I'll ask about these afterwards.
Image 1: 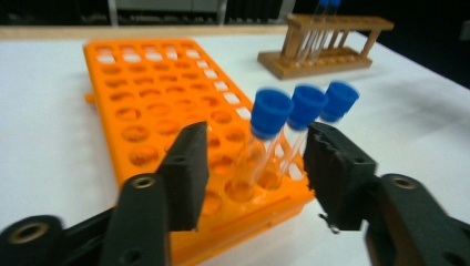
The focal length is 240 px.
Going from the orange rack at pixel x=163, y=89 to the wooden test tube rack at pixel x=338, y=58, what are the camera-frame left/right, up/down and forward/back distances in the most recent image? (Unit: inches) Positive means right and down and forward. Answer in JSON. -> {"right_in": 10.1, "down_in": -4.0, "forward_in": 9.3}
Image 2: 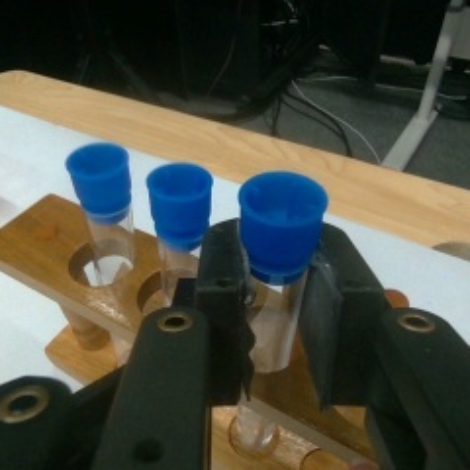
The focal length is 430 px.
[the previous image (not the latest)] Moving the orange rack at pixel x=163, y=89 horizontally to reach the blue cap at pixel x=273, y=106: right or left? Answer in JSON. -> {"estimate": "right"}
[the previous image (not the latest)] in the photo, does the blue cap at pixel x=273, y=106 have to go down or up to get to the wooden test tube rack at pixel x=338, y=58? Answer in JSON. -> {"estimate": "up"}
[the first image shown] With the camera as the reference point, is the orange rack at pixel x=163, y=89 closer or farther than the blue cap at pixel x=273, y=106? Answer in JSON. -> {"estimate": "farther"}
